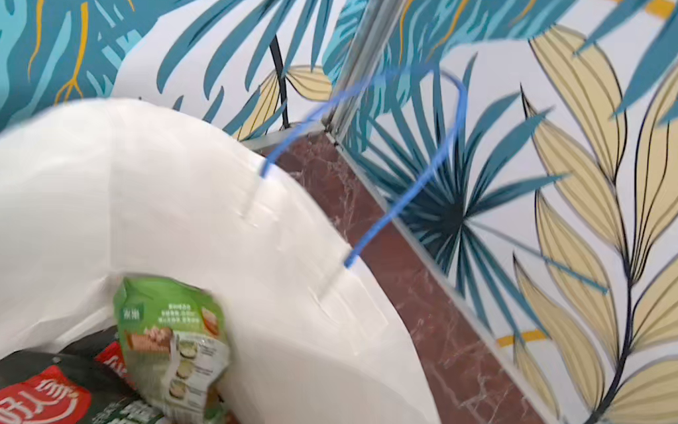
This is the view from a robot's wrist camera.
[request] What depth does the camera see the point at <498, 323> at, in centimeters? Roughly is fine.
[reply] 69 cm
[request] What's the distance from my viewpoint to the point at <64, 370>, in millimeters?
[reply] 362 mm
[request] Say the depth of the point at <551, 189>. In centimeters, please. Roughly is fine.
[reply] 57 cm
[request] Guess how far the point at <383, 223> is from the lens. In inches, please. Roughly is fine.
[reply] 26 in
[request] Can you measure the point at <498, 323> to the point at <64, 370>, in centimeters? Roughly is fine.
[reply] 58 cm
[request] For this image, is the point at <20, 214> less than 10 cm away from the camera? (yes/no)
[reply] no
